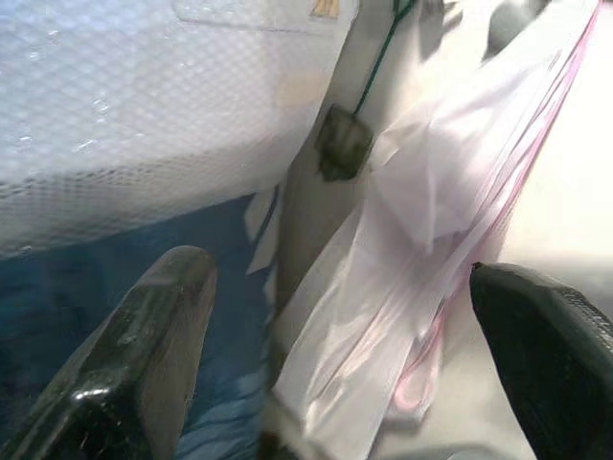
Q1. How far off is the spot at x=573, y=382 from whoever took this picture?
(a) 10.6 cm
(b) 28.9 cm
(c) 17.5 cm
(d) 6.4 cm
A1. (d)

Q2. How much distance lies between the spot at x=223, y=376 and the spot at x=215, y=177, point to point?
(a) 13.3 cm
(b) 19.4 cm
(c) 28.3 cm
A2. (c)

Q3. Tell me how far into the scene the spot at x=538, y=93 sits, measured from the camera.
(a) 36.1 cm
(b) 18.0 cm
A3. (a)

Q4. The spot at x=132, y=241: more than 20 cm from the lens or not?
(a) No
(b) Yes
A4. (b)

